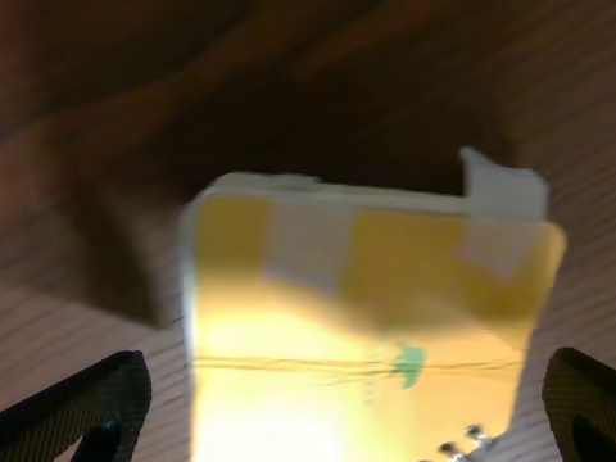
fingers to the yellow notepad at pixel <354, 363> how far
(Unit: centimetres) 0.5 cm
